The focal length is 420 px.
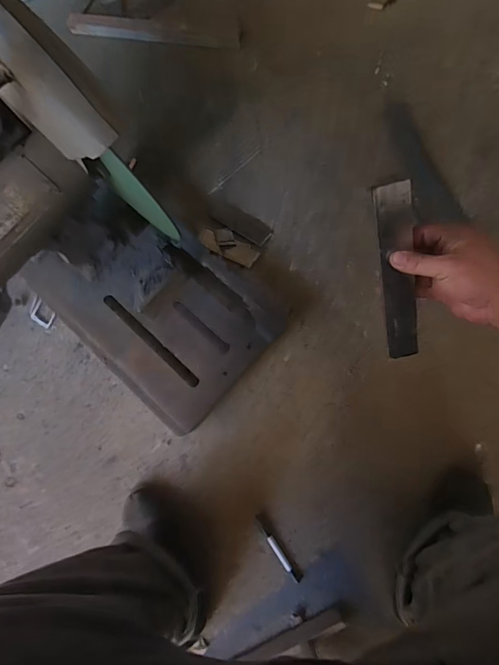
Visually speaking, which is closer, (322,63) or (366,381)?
(366,381)

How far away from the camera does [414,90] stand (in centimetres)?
86.4

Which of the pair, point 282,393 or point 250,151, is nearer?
point 282,393

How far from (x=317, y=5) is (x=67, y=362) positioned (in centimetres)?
95.1

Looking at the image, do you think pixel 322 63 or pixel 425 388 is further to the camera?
pixel 322 63

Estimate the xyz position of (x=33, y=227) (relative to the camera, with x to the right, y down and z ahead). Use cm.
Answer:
(-26.0, -12.6, 49.9)

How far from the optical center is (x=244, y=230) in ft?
2.825

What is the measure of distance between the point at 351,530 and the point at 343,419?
19.4 cm

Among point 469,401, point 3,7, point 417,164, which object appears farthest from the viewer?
point 417,164

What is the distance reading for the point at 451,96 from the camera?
851mm

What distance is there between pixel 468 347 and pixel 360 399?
0.671ft

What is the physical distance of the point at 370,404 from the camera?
0.772 meters

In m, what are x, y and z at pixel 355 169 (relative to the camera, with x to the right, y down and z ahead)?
(0.215, -0.331, 0.853)

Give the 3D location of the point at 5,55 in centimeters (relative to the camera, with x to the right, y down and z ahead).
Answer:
(-19.2, -21.7, 32.7)

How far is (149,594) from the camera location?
1.995ft

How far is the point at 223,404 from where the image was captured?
824 mm

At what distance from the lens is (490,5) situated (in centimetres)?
85.2

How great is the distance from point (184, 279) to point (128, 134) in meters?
0.387

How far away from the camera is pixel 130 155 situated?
931 millimetres

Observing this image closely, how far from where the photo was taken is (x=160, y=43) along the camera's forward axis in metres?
0.931

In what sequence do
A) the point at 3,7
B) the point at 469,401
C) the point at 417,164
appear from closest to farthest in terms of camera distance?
the point at 3,7, the point at 469,401, the point at 417,164

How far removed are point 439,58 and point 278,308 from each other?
2.008 ft
